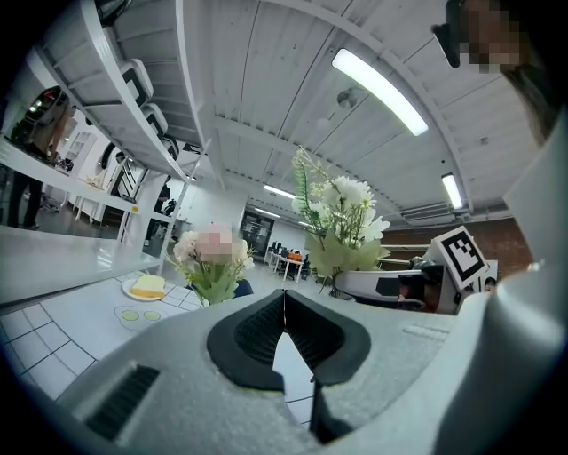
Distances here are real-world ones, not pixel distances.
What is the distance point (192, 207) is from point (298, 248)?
4.108 meters

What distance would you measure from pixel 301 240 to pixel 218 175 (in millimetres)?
3488

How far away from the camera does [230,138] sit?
243.0cm

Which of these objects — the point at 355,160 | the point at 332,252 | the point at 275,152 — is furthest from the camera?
the point at 275,152

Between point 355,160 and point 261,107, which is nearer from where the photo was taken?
point 261,107

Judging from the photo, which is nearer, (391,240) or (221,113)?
(221,113)

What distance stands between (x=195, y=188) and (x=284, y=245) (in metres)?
3.821

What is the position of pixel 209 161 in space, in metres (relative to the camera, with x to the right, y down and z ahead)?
(-1.835, -1.556, 2.900)

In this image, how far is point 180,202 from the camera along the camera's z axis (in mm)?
1141

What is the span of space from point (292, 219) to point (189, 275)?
4.376 m

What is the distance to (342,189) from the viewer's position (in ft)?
0.691

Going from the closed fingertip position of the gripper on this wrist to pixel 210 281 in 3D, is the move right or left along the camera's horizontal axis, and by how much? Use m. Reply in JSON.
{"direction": "left", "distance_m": 0.144}

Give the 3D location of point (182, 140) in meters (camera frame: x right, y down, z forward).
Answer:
(-1.173, -0.962, 1.177)

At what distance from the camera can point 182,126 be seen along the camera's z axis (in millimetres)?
947

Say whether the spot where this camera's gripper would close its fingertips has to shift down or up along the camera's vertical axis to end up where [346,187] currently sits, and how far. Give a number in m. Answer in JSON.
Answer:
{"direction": "up", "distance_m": 0.114}

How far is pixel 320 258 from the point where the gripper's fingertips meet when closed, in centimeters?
9.8

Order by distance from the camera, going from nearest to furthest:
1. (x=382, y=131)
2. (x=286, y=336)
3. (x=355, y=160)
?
(x=286, y=336), (x=382, y=131), (x=355, y=160)

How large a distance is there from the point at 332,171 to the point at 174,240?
5.083 m

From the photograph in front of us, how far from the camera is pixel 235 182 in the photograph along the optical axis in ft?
13.551

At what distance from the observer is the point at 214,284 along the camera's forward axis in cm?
21.5

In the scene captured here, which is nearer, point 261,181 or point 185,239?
point 185,239

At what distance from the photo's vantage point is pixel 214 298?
0.211 m

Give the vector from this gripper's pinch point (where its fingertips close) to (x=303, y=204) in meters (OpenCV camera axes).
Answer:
(0.026, -0.087, 0.123)

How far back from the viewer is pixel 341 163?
2427mm

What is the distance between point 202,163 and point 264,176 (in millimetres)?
2098

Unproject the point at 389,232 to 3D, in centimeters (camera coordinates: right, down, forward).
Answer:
(369.4, 29.9, 398.0)

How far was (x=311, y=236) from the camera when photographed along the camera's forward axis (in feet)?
0.756
